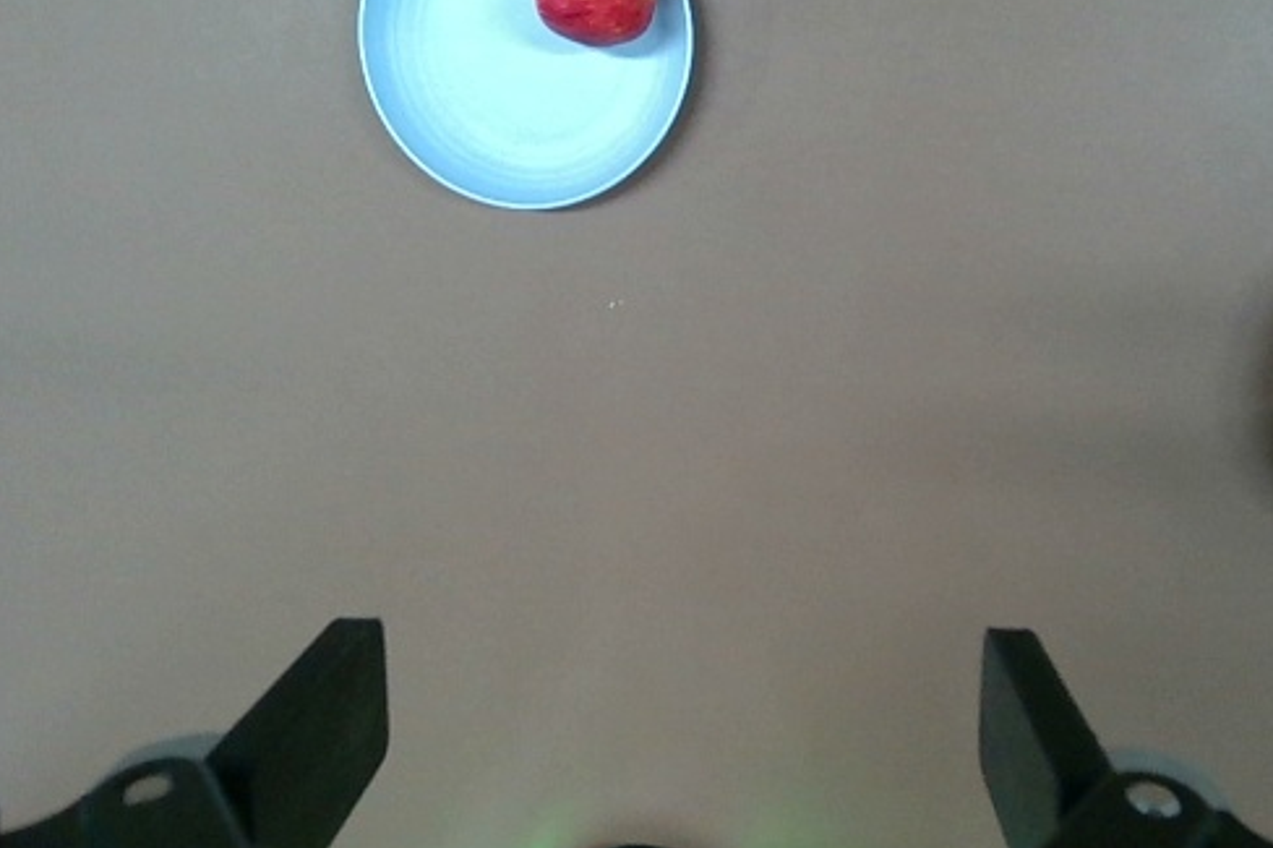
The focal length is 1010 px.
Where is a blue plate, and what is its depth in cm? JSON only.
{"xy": [517, 116], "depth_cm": 61.5}
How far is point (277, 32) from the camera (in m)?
0.623
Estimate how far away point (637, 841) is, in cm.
70.7
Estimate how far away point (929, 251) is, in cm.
62.2
